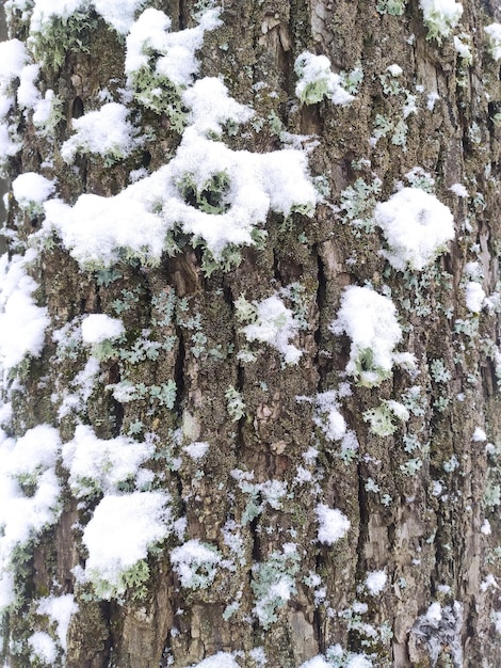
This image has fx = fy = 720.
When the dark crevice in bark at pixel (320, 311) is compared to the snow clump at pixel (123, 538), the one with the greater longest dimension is the dark crevice in bark.
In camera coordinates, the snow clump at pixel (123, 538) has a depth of 0.391 m.
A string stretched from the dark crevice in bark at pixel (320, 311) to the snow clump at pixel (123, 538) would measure 0.167 m.
